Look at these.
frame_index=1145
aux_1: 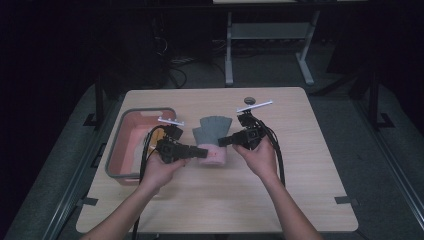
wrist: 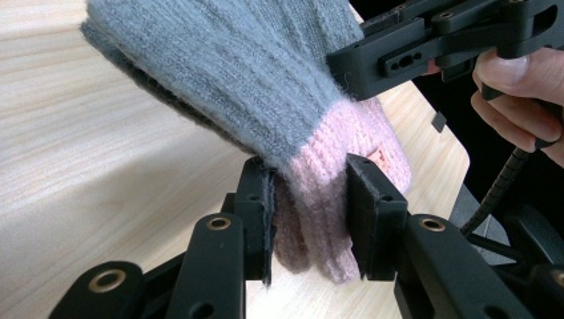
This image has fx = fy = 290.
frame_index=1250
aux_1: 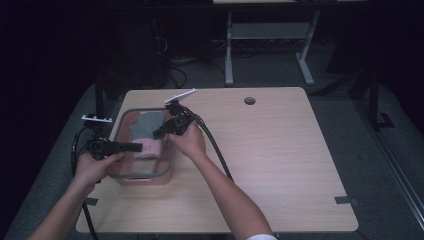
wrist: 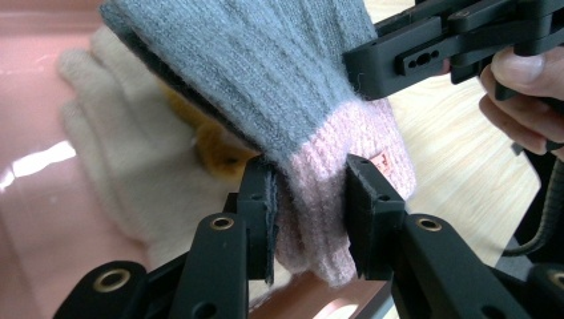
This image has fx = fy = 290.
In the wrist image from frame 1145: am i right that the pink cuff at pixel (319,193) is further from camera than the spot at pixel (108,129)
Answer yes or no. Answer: no
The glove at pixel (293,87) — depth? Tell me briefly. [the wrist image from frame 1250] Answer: Approximately 0.090 meters.
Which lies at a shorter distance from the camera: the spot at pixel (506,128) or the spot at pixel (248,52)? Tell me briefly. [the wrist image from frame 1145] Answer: The spot at pixel (248,52) is closer.
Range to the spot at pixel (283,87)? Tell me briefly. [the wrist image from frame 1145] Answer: Its depth is about 0.102 meters.
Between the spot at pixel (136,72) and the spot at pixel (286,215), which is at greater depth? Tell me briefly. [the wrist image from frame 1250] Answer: Looks like the spot at pixel (136,72).
